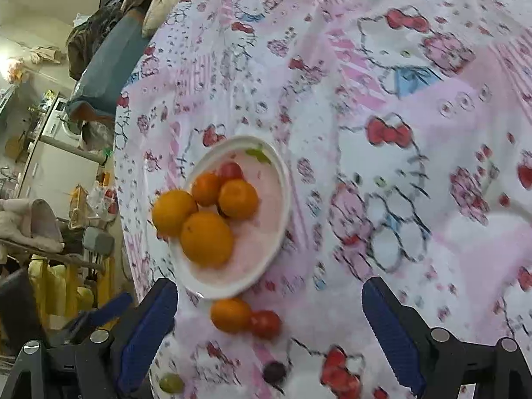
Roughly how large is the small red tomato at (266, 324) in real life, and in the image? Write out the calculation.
True size ≈ 2.9 cm
Edges: (250, 322), (281, 326)
Size in the image = √((281 - 250)² + (326 - 322)²) = 31 px
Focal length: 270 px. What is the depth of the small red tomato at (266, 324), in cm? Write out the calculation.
Distance from the camera = focal length · true size / size in the image = 270 · 2.9 / 31 = 25.3 cm
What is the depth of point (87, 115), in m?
0.460
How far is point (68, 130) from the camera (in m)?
2.041
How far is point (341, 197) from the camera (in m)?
0.223
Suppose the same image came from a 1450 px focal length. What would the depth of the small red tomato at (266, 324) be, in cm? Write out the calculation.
Distance from the camera = focal length · true size / size in the image = 1450 · 2.9 / 31 = 135.6 cm
